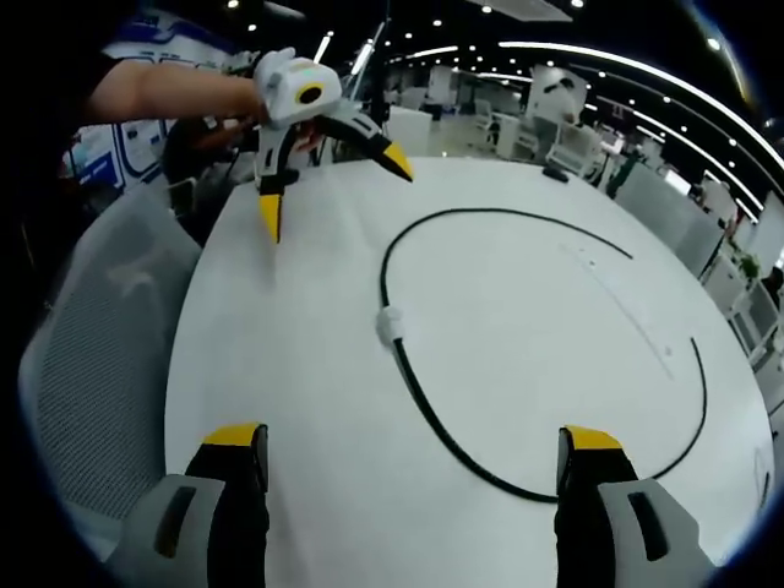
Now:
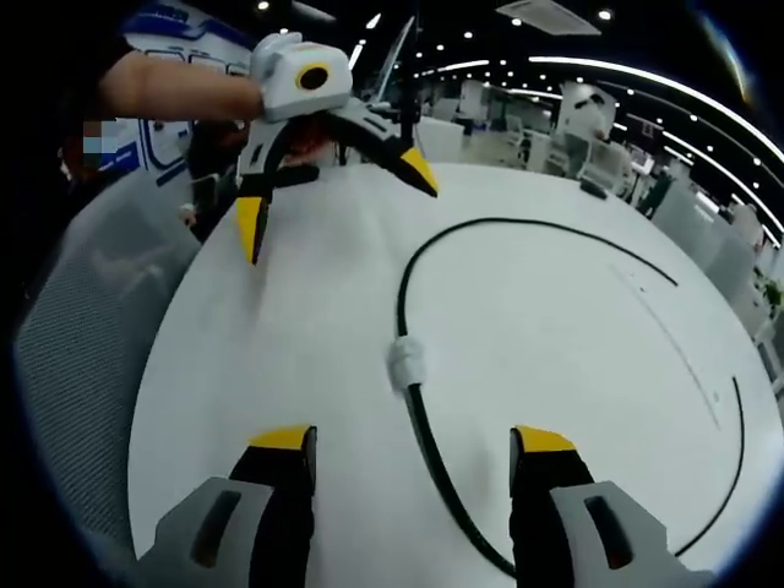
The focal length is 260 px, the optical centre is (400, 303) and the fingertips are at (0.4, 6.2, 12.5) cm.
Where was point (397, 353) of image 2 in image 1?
[383, 320]
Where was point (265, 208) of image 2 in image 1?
[280, 204]
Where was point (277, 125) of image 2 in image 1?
[282, 131]
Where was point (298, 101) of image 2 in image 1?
[298, 111]
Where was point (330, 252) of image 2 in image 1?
[318, 246]
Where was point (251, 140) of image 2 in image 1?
[262, 145]
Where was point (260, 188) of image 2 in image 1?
[274, 186]
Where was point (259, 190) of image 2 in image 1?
[274, 188]
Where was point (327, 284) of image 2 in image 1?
[320, 272]
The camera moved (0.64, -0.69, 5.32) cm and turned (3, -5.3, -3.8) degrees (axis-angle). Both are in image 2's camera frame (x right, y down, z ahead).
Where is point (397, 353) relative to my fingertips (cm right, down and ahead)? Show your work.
Match in image 1: (383, 320)
Lens distortion: small
Without the rotation = (383, 320) rotated by (-3, 5.3, 3.8) degrees = (405, 333)
Parallax in y = 333 - 353 = -20 px
Pixels from centre = 333 - 303 = 30 px
Depth = (focal length * move down - pixels from centre * move ahead) / parallax = (260 * (-0.69) - 30 * 5.32) / (-20) = (-179.4 - 159.6) / (-20) = -339 / (-20) = 16.9 cm
Right of the camera = (x - centre x) * depth / focal length = (397 - 400) * 16.9 / 260 = -0.2 cm
Down from the camera = (y - centre y) * depth / focal length = (353 - 303) * 16.9 / 260 = 3.2 cm
Offset = (right, down, depth) - fingertips = (-0.2, 3.2, 16.9) - (0.4, 6.2, 12.5) = (-0.6, -3.0, 4.4) cm
Between the fingers? no
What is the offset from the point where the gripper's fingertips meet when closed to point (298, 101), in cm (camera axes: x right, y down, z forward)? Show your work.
Match in image 1: (298, 111)
Lens distortion: too large to triangulate
Depth: about 15.2 cm
Right of the camera: about -8.4 cm
Down from the camera: about -16.6 cm
Offset = (right, down, depth) - fingertips = (-8.4, -16.6, 15.2) - (0.4, 6.2, 12.5) = (-8.8, -22.8, 2.7) cm
Between the fingers? no
